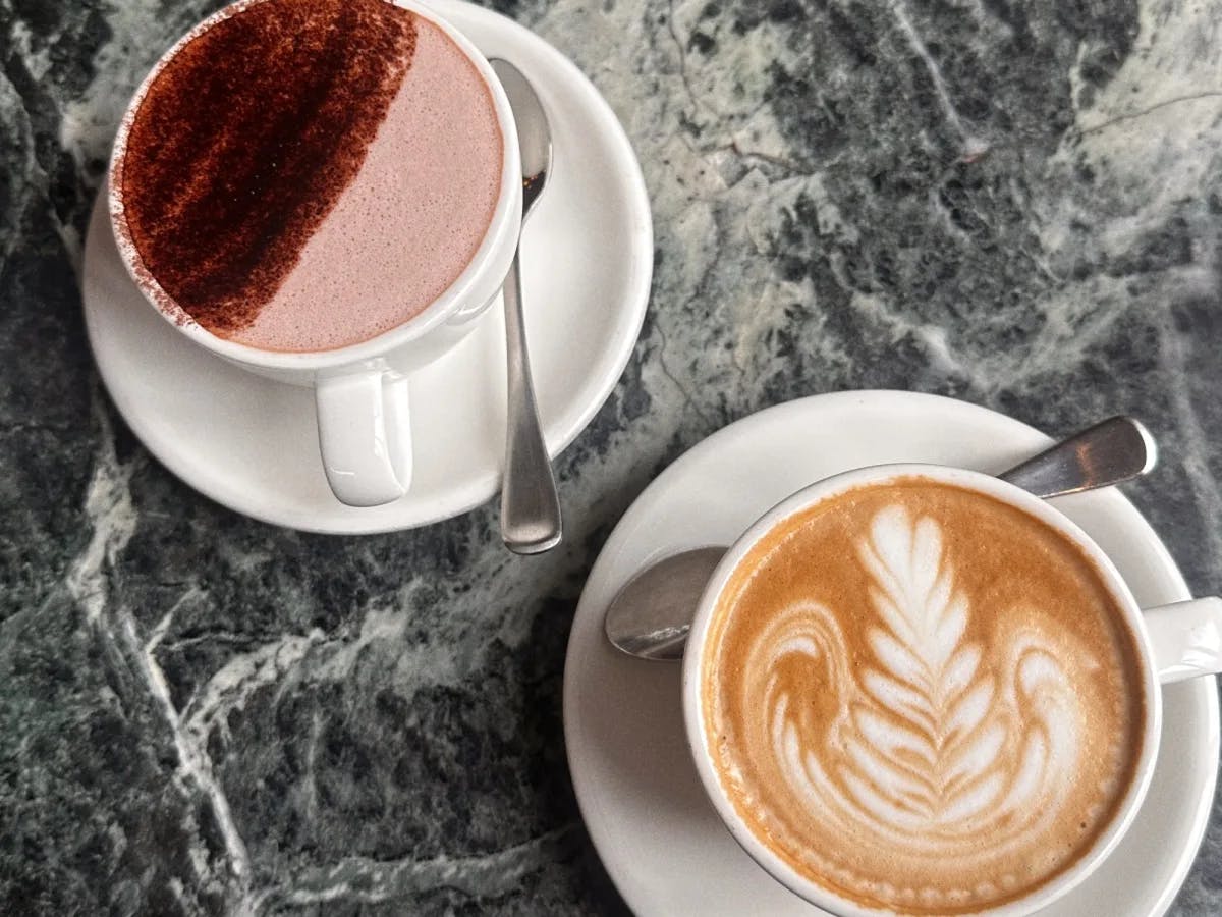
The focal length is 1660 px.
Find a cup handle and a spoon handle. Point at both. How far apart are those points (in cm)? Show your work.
Cup handle: at (365, 435), depth ≈ 39.8 cm
Spoon handle: at (525, 445), depth ≈ 42.2 cm
Offset across the image ≈ 3.8 cm
Depth offset = 42.2 - 39.8 = 2.4 cm
Straight-line distance = √(offset across the image² + depth offset²) = √(3.8² + 2.4²) = 4.5 cm
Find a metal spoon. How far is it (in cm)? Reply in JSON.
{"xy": [686, 574], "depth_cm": 42.7}
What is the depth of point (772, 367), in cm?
48.2
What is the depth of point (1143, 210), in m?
0.48
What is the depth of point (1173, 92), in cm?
48.5
